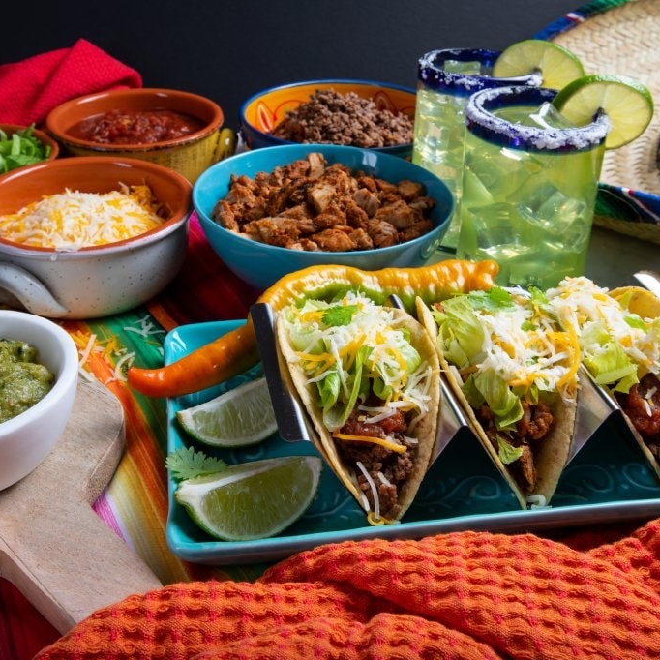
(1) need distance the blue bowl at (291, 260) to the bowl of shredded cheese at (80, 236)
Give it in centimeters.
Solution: 12.2 centimetres.
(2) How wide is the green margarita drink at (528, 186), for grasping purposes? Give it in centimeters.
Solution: 7.6 centimetres.
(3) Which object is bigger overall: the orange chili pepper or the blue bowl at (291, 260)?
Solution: The orange chili pepper.
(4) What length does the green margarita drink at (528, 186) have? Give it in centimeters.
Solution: 11.1 centimetres.
